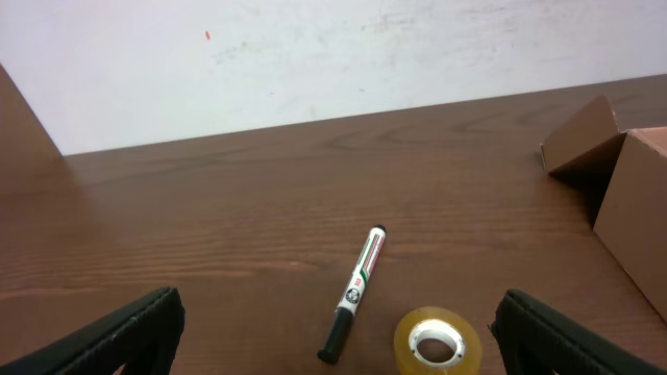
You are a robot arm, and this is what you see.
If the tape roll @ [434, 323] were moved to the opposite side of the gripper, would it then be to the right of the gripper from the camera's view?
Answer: no
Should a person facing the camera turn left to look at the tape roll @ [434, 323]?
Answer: yes
